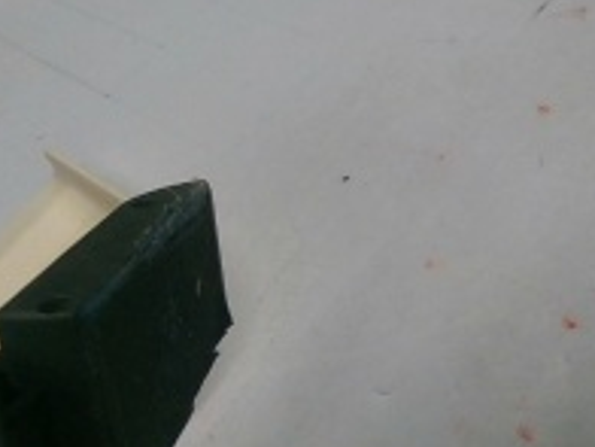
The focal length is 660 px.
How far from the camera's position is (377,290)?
17.9 cm

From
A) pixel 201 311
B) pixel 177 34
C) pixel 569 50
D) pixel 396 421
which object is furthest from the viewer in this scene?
pixel 177 34

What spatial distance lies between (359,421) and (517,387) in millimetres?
39

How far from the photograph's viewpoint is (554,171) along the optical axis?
6.99 inches

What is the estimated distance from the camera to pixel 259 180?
0.223 m

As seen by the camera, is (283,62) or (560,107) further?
(283,62)

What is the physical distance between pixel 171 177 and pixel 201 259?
0.142 m

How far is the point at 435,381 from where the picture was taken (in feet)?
0.515

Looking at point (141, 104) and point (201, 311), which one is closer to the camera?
point (201, 311)

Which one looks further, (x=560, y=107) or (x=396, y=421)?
(x=560, y=107)

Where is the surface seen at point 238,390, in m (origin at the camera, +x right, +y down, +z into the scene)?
(-0.015, 0.044, 0.179)

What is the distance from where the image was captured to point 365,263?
0.612 feet

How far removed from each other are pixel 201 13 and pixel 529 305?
0.655 feet

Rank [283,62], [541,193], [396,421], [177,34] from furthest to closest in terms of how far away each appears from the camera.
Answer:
[177,34] > [283,62] > [541,193] > [396,421]

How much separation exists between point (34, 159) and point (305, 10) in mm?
119

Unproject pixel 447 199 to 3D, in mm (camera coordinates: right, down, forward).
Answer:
(43, -7, 187)

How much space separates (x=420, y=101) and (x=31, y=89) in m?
0.179

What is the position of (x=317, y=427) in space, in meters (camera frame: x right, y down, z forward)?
(0.005, 0.051, 0.164)

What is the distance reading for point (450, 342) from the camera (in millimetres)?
161

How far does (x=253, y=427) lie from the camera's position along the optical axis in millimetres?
171

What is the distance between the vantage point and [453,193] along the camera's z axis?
18.8cm

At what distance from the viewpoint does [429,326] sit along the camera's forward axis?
16.6 cm

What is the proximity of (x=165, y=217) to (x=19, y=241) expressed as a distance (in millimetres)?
168
